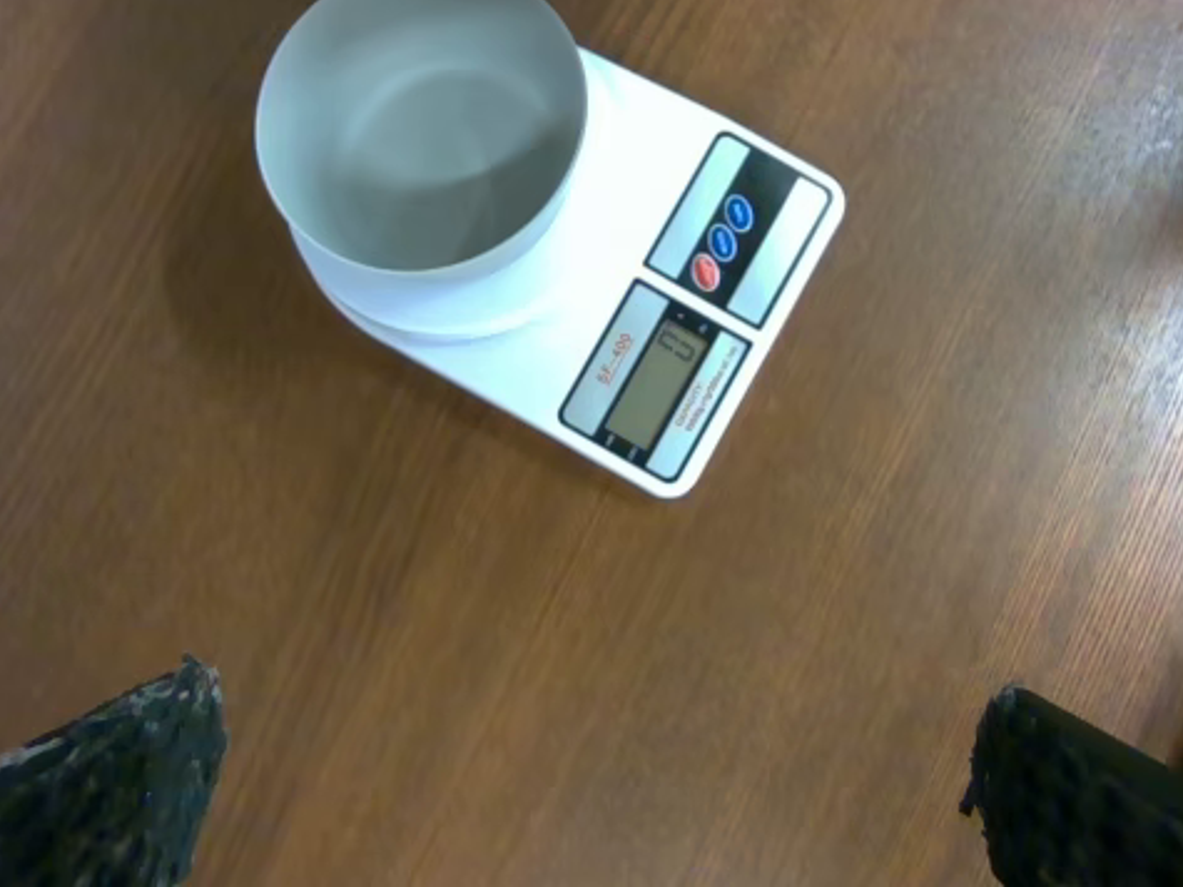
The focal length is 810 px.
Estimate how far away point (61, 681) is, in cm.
35.4
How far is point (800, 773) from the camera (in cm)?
32.5
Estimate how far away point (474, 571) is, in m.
0.346
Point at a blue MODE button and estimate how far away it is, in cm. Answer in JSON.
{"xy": [740, 213], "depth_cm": 33.8}
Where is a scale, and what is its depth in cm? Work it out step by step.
Position in the image: (606, 340)
Endpoints: (477, 394), (650, 83)
Size in the image = √((650 - 477)² + (394 - 83)²) = 356 px
Actual size ≈ 15.1 cm
Depth = focal length · actual size / size in the image = 810 · 15.1 / 356 = 34.4 cm
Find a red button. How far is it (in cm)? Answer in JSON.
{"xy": [706, 272], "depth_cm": 33.6}
